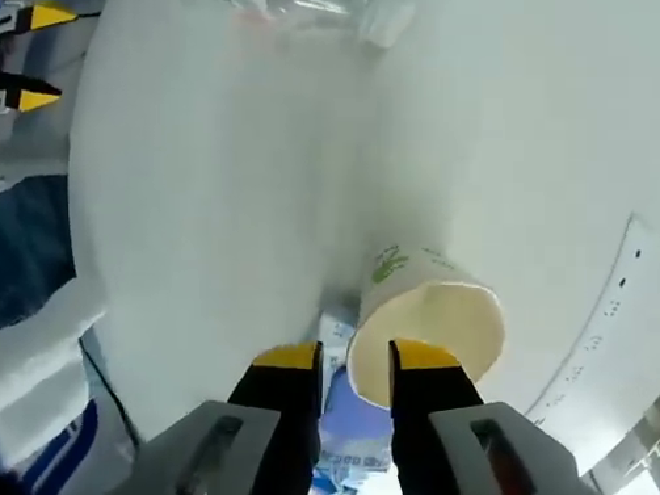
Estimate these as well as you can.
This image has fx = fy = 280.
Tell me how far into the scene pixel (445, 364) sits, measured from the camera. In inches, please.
3
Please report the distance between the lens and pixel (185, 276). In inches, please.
8
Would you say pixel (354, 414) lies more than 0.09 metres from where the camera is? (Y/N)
Y
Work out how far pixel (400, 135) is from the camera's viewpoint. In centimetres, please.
15
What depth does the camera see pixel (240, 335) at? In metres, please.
0.21
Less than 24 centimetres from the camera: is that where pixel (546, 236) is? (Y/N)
Y
